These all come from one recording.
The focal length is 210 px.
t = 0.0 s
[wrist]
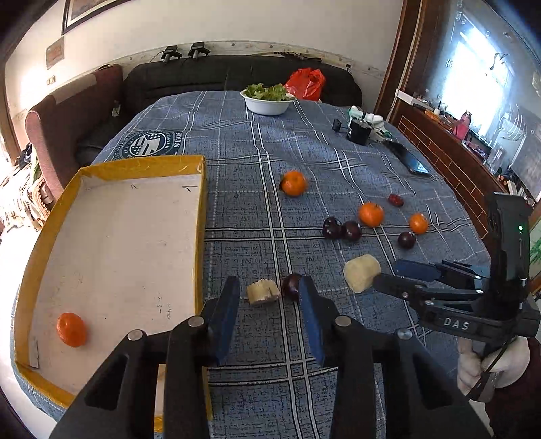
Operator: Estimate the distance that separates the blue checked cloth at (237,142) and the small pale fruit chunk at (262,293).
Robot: Approximately 30.2 cm
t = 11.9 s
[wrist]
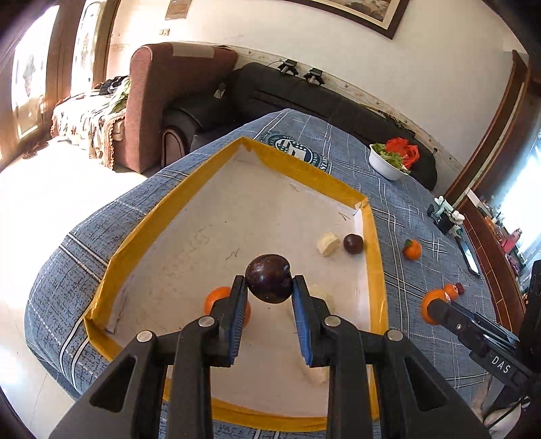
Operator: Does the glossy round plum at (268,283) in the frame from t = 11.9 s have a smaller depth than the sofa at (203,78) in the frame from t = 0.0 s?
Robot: Yes
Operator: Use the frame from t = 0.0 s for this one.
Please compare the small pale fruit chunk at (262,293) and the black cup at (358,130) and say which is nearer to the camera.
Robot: The small pale fruit chunk
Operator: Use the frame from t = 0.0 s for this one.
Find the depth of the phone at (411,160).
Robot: Approximately 44.0 cm
